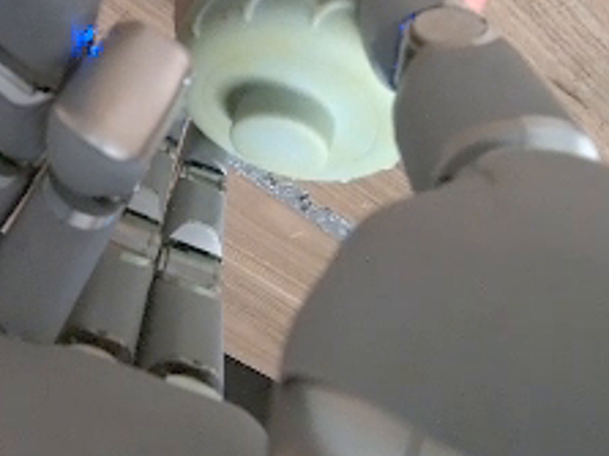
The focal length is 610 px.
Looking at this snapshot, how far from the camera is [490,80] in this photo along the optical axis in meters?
0.093

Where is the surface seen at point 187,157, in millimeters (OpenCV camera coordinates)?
(-30, -17, 151)

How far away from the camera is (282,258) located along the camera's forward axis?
388 millimetres

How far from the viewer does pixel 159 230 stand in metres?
0.132

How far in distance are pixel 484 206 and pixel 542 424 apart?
20mm

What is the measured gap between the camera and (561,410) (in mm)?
54

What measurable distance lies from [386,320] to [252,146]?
3.62 inches

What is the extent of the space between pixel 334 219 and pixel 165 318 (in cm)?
22.3

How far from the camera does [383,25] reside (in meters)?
0.117

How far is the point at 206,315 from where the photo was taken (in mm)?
126

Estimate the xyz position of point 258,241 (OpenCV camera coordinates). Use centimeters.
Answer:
(-3.2, 0.7, 37.9)

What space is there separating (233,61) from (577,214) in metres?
0.086

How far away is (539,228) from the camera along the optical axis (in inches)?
2.50

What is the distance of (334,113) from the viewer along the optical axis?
0.457 feet

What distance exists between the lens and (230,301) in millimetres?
469

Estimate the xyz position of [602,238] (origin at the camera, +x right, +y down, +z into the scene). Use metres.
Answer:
(0.025, 0.001, 0.063)
